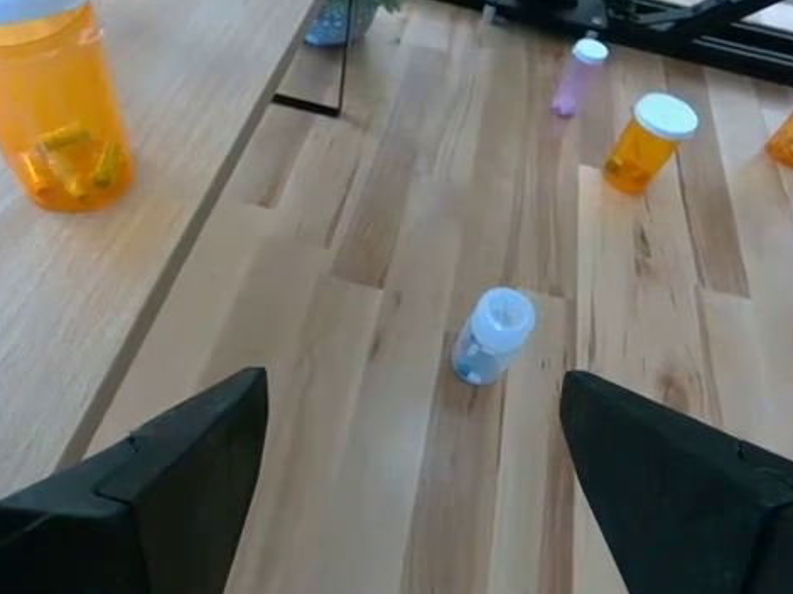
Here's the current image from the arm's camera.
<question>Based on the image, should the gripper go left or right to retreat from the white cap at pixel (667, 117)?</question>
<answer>left</answer>
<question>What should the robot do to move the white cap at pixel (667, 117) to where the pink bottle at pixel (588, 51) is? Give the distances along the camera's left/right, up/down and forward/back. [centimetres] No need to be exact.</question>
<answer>left by 4, up by 7, forward by 4</answer>
